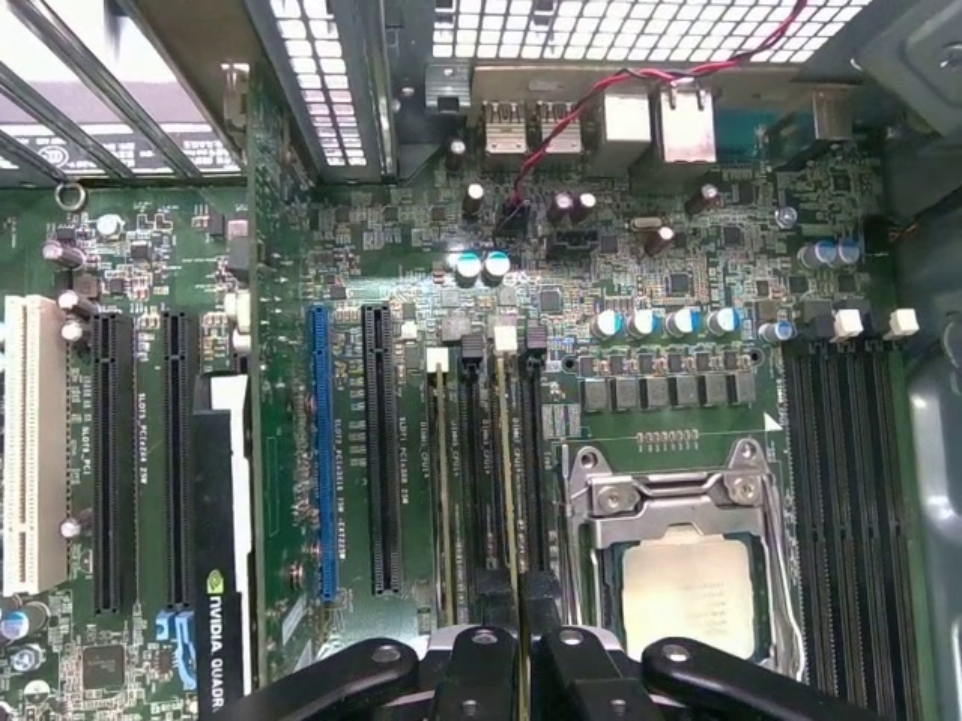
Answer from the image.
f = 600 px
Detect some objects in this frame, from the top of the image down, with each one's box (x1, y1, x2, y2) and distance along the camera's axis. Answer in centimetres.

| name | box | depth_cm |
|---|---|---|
| red and black wire | [511, 0, 809, 204] | 17.2 |
| green motherboard | [0, 96, 896, 721] | 18.4 |

